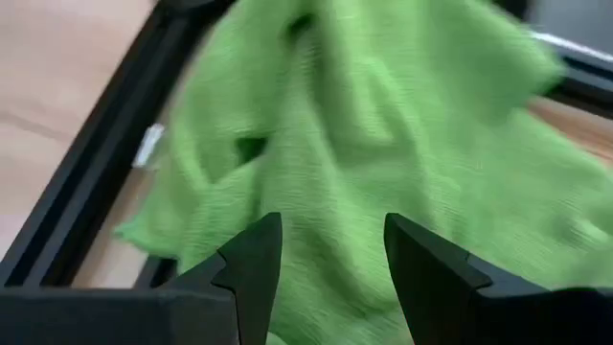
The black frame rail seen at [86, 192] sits six inches from the camera.
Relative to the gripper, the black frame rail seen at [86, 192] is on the left.
